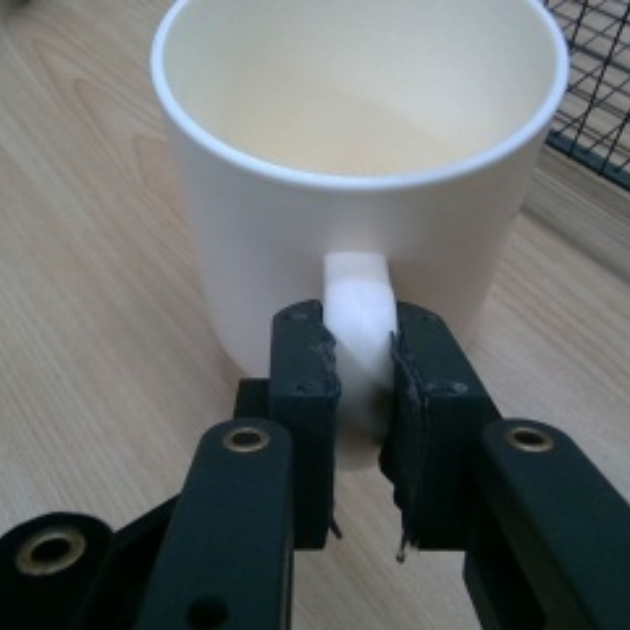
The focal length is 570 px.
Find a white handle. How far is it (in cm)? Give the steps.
Position in the image: (358, 297)
Opposite edges: (359, 253), (359, 465)
Apparent span = 465 - 253 = 212 px
True span ≈ 3.4 cm
Depth = focal length × true span / apparent span = 570 × 3.4 / 212 = 9.1 cm
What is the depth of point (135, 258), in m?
0.21
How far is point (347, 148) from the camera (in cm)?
17.3
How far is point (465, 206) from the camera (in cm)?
8.9
